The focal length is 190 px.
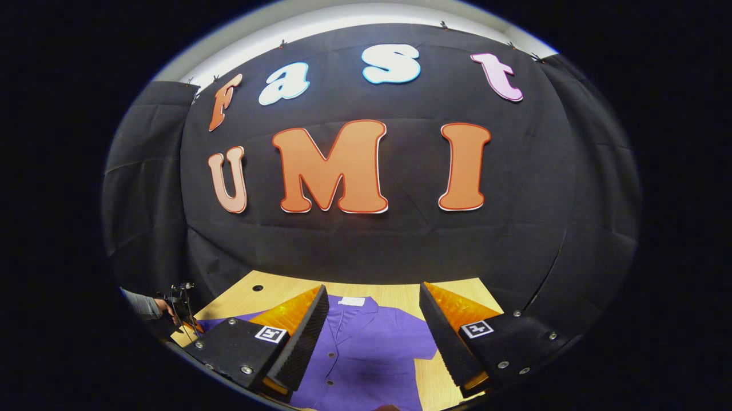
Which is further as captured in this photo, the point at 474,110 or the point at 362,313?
the point at 362,313

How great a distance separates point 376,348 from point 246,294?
0.586 m

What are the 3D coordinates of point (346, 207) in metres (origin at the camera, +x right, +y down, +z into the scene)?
(-0.065, -0.010, 0.555)

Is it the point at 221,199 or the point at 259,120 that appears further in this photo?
the point at 221,199

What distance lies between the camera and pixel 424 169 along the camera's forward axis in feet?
1.603

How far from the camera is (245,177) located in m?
0.566

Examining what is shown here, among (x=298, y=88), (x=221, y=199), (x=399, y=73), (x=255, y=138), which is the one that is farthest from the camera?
(x=221, y=199)

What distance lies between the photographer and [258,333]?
6.0 centimetres

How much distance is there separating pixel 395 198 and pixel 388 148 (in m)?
0.166

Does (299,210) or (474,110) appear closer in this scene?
(474,110)

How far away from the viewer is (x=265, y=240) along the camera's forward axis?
2.160 feet

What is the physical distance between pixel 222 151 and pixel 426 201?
0.819 metres

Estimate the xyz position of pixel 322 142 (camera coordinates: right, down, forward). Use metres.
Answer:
(-0.130, -0.224, 0.488)

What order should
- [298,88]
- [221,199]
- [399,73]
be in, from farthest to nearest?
1. [221,199]
2. [298,88]
3. [399,73]

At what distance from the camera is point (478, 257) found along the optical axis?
60.0 cm

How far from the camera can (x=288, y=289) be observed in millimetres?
671

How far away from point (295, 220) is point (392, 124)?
466 mm

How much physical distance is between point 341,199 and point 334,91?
0.387 m

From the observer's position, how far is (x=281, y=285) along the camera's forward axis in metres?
0.690

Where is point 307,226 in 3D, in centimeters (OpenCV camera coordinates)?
(-20.6, 6.5, 60.8)

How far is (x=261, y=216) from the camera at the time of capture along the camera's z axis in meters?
0.615

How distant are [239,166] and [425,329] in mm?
906

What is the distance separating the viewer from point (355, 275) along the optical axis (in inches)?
27.38
